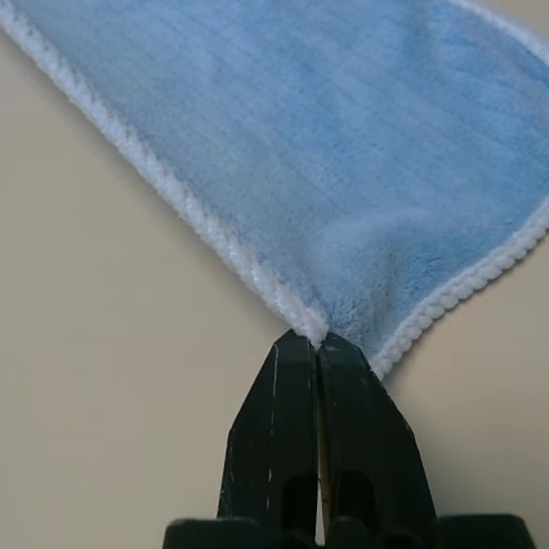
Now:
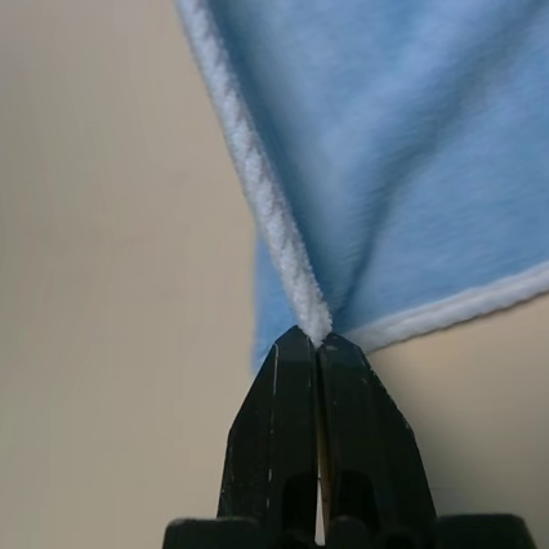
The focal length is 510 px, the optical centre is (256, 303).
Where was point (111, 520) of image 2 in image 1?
out of view
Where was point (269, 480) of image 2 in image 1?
on the gripper
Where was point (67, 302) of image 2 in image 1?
out of view
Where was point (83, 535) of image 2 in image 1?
out of view
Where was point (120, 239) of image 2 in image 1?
out of view
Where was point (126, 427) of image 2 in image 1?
out of view
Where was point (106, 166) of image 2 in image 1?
out of view
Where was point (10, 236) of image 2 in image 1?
out of view
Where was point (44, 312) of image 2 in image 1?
out of view
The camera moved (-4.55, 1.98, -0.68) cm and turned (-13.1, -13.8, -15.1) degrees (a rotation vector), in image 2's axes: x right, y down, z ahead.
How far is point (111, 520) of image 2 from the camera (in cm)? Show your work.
Same point in image 1: out of view, so can't triangulate
Depth by eye ≈ 16.3 cm
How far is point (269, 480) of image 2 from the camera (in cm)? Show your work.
Same point in image 1: it moves with the camera, so can't triangulate
Depth by eye ≈ 8.0 cm
